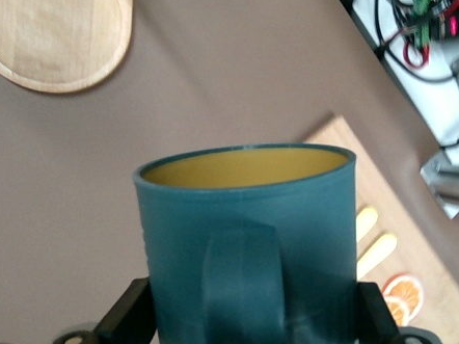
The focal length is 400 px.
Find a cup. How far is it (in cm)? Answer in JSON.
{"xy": [248, 225], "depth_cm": 10.8}
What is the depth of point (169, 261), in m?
0.116
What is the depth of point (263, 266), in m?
0.097
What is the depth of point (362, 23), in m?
0.477
